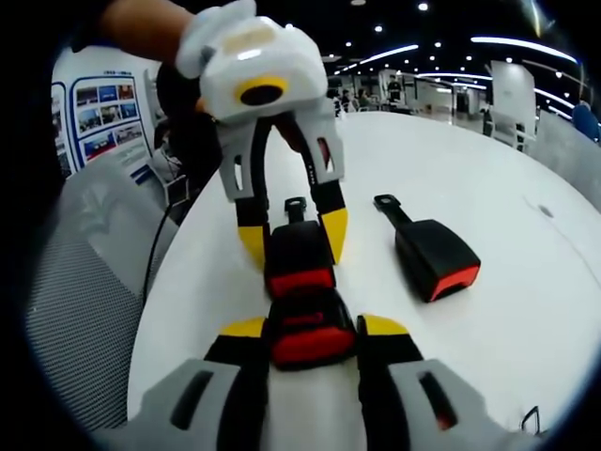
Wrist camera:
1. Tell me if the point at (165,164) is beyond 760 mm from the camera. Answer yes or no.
Yes
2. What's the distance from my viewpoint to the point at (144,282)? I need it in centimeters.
Roughly 18.5 cm
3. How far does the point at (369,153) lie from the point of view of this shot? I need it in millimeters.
Roughly 413 mm
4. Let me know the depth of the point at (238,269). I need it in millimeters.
Roughly 184 mm
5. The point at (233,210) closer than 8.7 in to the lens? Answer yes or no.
No
